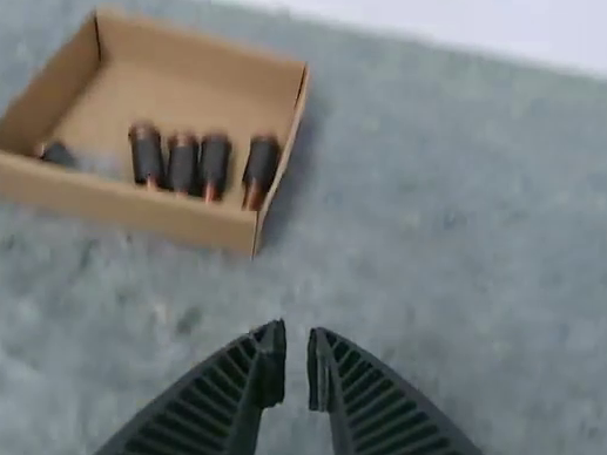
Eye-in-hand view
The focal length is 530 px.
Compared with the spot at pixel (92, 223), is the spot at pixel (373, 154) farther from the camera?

Yep.

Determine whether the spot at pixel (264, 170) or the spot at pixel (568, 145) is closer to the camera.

The spot at pixel (264, 170).

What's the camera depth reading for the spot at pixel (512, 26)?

0.505 metres.

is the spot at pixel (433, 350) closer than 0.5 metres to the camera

Yep.

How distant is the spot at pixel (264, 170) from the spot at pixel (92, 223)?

0.106 metres.

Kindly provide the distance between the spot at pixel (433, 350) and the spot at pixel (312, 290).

0.077 metres.

